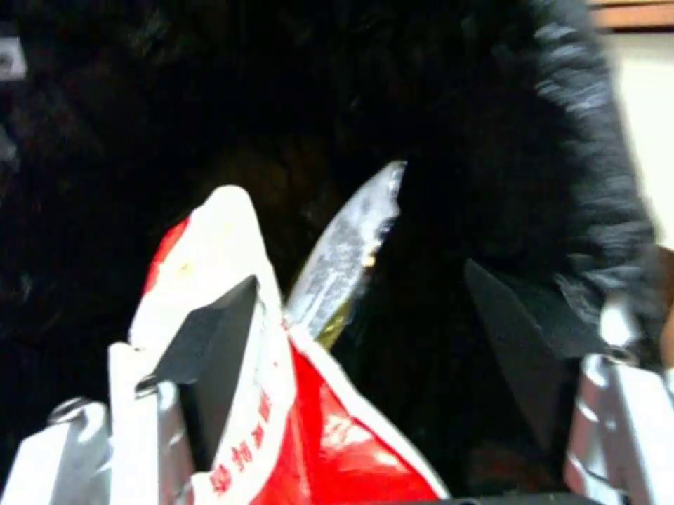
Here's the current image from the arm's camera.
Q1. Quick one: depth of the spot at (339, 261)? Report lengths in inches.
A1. Estimated at 8.6 in.

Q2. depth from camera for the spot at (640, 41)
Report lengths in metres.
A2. About 0.329 m.

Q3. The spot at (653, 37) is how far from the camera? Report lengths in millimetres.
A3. About 320 mm from the camera.

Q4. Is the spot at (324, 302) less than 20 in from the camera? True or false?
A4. True

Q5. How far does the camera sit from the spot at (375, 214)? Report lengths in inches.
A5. Depth: 8.3 in.

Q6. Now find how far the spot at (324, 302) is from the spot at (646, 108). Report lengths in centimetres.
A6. I'd say 35.3 cm.

